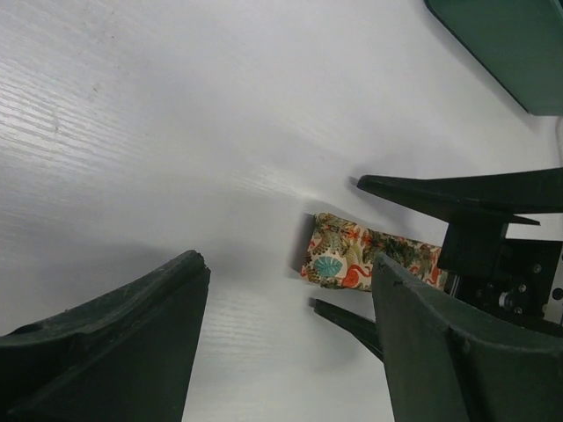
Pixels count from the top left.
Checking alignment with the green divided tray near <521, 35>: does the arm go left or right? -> right
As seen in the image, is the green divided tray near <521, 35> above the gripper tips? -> yes
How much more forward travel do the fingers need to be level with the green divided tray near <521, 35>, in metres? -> 0.213 metres
